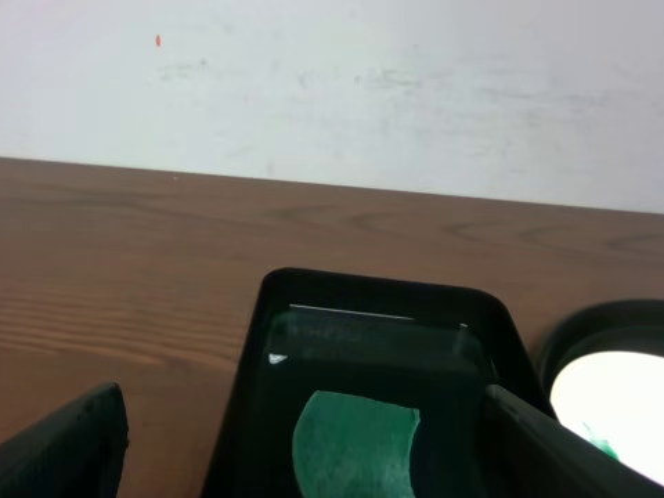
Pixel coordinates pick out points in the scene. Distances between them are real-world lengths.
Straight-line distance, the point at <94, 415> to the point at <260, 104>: 21 inches.
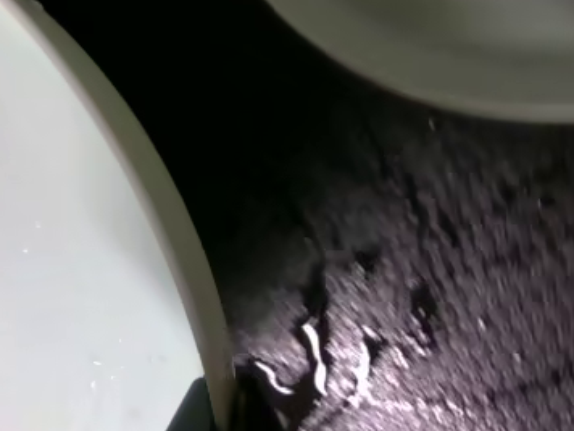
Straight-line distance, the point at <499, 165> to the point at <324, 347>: 3 inches.
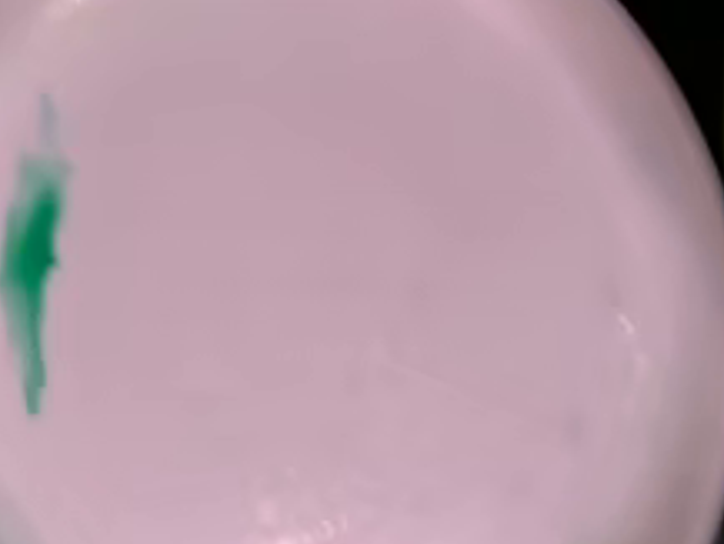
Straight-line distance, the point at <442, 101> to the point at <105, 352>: 3 inches.
